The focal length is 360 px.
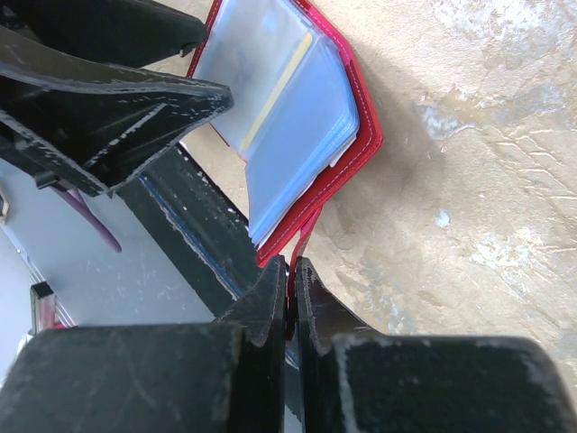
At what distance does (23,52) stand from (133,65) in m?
0.090

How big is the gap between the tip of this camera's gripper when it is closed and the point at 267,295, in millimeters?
51

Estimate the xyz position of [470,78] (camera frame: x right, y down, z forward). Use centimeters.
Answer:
(7.4, -6.1, 15.0)

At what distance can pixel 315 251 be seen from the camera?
0.236 m

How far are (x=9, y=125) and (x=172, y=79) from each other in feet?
0.214

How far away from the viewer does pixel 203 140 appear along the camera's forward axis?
0.871 feet

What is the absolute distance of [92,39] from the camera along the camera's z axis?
0.589 ft

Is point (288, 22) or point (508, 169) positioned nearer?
point (508, 169)

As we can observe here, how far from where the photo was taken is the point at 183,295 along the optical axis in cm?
35.0

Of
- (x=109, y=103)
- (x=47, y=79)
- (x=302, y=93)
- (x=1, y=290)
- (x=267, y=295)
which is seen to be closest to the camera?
(x=267, y=295)

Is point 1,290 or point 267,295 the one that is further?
point 1,290

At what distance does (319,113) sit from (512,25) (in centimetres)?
8.1

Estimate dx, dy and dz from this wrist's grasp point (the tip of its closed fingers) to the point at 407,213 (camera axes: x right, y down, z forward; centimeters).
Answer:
(6.1, -2.2, 3.8)

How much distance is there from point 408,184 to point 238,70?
0.120m

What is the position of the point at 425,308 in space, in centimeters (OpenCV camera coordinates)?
(7.4, 4.9, 20.1)

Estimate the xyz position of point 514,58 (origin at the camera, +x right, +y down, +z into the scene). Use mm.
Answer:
(86, -65, 138)

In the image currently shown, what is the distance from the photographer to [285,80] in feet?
0.629

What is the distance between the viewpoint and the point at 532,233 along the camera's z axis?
0.510 feet

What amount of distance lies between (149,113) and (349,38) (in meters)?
0.103

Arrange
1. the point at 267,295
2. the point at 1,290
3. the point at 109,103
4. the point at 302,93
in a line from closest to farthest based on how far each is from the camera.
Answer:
1. the point at 267,295
2. the point at 109,103
3. the point at 302,93
4. the point at 1,290

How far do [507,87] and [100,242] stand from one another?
441 mm

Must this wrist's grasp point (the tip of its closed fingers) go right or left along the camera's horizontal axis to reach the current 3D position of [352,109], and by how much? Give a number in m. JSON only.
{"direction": "right", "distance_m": 0.023}

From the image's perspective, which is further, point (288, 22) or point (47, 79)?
point (288, 22)

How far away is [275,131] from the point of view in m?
0.194

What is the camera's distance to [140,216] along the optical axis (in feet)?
1.148

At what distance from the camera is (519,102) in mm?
142

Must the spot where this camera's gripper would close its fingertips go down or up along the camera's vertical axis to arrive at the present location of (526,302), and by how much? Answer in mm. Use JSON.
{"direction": "down", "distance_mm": 20}
